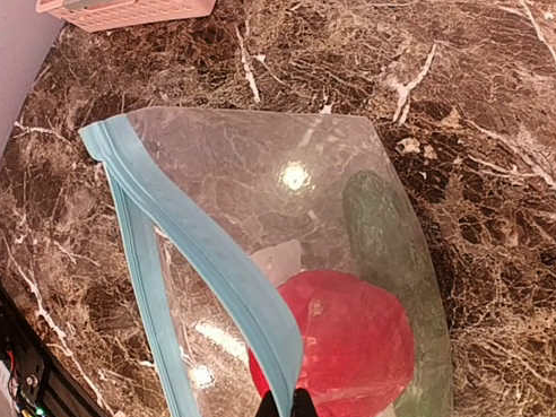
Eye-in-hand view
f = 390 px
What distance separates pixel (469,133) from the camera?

235 millimeters

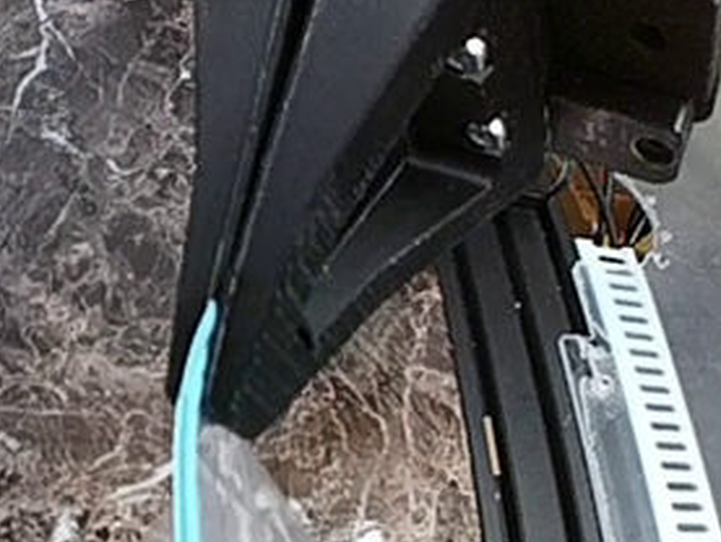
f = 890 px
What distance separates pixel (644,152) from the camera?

153 millimeters

